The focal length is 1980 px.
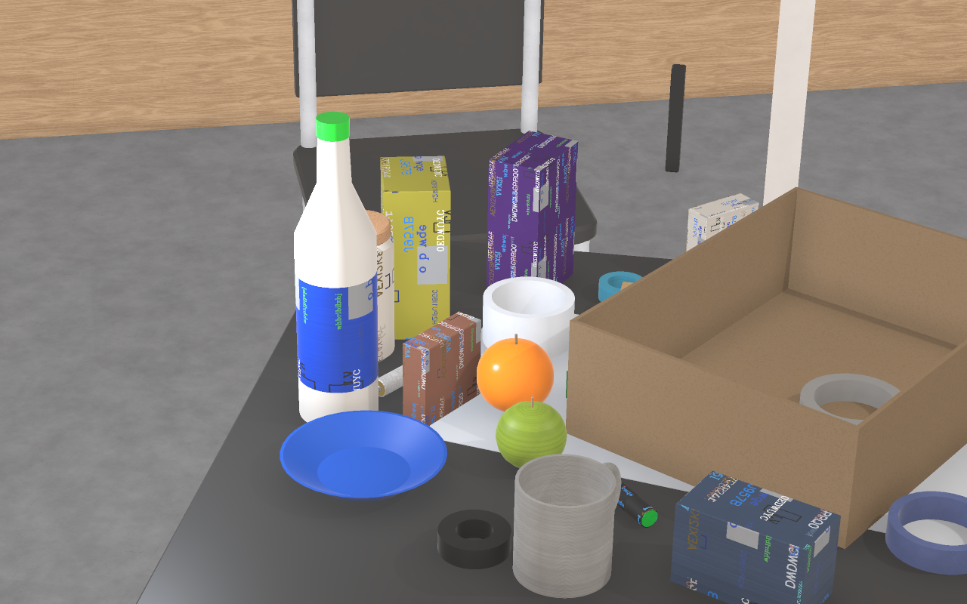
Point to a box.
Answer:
(752,544)

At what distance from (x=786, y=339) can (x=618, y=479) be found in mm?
413

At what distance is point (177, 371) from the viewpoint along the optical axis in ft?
11.760

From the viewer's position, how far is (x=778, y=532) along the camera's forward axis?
1588 mm

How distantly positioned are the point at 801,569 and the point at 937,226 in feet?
8.966

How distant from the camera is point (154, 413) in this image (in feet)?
11.325

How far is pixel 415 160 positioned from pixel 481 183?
118.9 centimetres

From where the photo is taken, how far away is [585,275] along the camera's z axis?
217.1 cm

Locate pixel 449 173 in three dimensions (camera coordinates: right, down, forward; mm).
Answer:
(-56, -211, 3250)

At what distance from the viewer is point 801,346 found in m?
2.026

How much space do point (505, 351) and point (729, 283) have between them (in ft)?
0.947

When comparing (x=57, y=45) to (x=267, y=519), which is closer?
(x=267, y=519)

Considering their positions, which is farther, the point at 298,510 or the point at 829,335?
the point at 829,335

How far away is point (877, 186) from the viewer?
437.2 centimetres

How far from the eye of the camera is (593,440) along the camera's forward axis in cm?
185.1

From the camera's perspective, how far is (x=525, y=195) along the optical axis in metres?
2.048

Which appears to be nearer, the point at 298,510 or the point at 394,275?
the point at 298,510

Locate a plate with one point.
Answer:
(363,454)

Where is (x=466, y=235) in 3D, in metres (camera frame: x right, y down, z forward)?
(-0.026, -0.101, 3.040)
